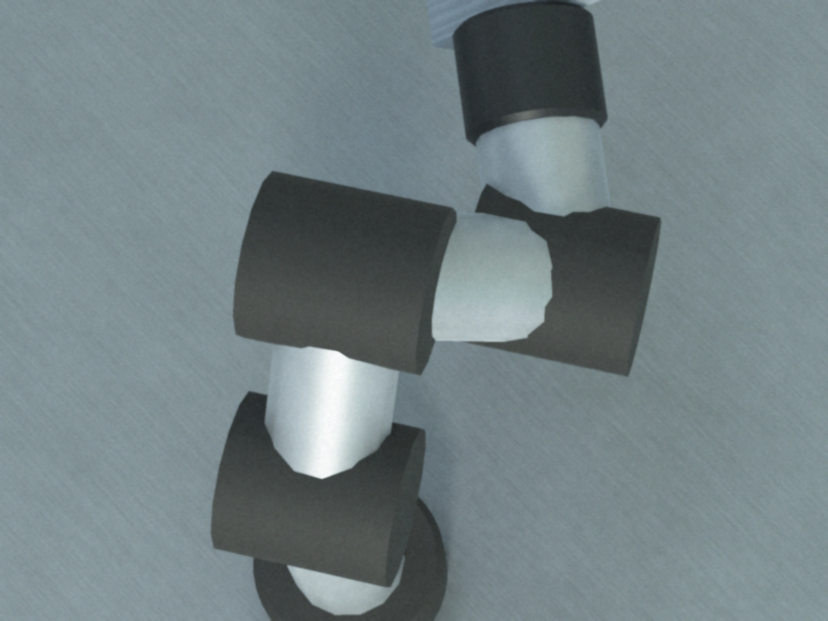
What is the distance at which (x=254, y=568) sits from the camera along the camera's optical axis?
1333 millimetres

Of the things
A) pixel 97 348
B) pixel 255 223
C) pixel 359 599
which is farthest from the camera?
pixel 97 348

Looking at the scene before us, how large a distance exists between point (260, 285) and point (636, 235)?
17.8cm

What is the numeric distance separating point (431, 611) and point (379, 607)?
0.028 meters

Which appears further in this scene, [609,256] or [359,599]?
[359,599]

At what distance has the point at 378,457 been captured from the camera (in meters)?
1.158

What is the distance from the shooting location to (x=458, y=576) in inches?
53.45

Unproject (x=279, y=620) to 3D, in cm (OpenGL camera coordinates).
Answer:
(-6.9, -15.8, -132.2)

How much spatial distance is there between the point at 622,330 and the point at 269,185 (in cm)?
17.3

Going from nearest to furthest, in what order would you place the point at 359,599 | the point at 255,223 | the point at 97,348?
the point at 255,223 < the point at 359,599 < the point at 97,348

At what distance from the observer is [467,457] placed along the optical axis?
1.378 metres

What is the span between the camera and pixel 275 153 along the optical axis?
1440mm

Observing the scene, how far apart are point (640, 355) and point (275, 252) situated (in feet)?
1.113

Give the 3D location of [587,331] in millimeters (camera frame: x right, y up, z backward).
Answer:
(78, -10, -1168)

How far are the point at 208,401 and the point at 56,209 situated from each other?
0.468 feet

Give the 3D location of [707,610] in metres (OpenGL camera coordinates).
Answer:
(0.152, -0.155, -1.343)

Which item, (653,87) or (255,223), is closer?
(255,223)

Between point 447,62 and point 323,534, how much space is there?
0.383m

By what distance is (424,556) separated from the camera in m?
1.326

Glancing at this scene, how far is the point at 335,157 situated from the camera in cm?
143.7

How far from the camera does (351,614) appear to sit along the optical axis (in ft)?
4.328

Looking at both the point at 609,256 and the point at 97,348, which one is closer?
the point at 609,256

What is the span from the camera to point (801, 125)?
1.425 meters
